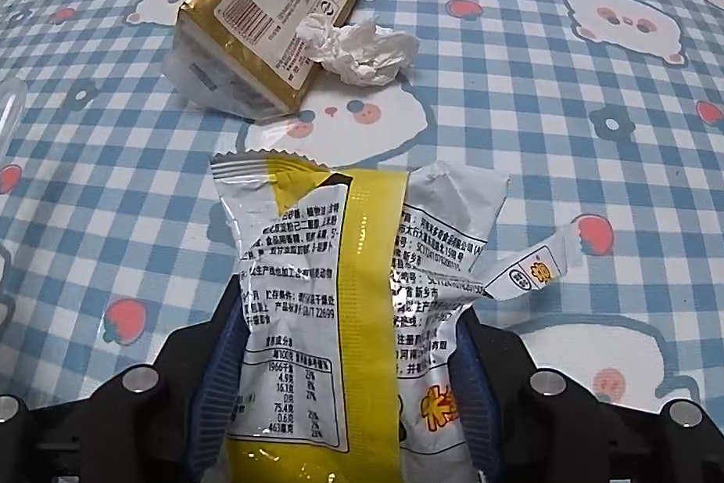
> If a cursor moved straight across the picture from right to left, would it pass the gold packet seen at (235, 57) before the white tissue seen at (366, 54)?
no
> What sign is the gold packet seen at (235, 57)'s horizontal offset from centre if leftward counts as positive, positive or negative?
positive
